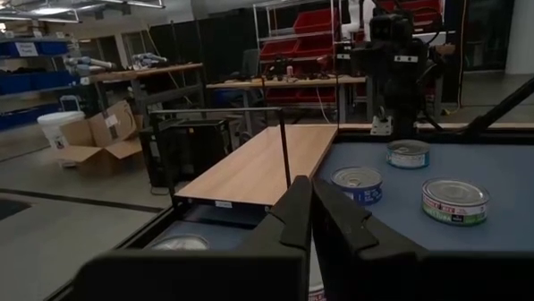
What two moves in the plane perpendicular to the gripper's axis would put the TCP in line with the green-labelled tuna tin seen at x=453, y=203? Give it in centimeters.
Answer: Aligning the claw with the green-labelled tuna tin seen at x=453, y=203 in the end effector's frame takes 20.9 cm right and 15.0 cm down.
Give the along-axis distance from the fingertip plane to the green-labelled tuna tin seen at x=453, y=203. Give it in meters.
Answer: Looks like 0.235 m.
